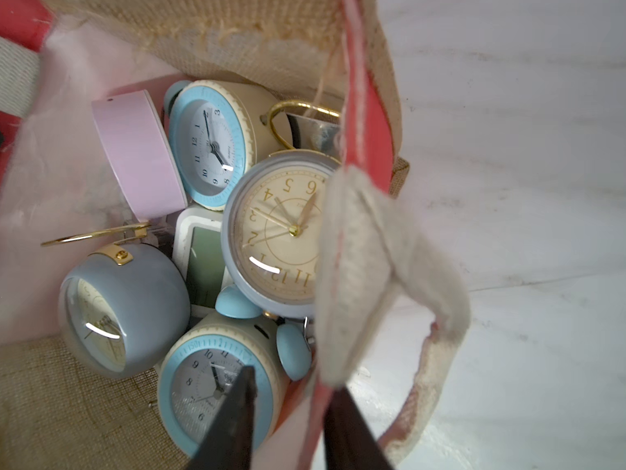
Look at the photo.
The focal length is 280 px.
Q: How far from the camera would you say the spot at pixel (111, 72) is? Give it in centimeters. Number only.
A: 16.0
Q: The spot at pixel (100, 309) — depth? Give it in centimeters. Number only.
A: 16.5
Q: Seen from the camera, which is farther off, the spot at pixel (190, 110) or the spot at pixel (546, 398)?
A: spot at pixel (546, 398)
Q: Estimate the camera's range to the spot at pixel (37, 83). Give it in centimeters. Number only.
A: 13.9
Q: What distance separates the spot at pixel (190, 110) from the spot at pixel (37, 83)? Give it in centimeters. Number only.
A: 8.3
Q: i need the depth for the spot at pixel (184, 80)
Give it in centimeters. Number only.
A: 17.9
